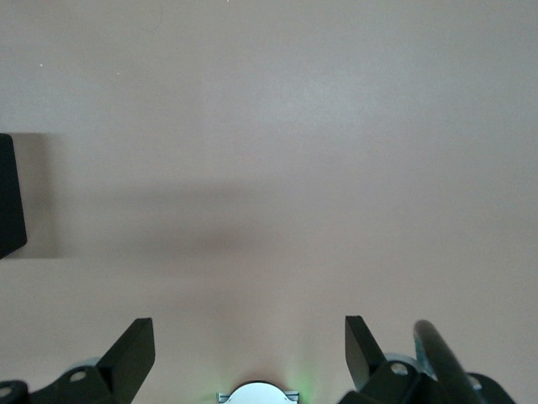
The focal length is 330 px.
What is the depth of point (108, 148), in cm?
62.7
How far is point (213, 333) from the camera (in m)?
0.71
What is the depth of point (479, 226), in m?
0.66
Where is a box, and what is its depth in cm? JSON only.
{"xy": [8, 198], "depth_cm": 60.3}
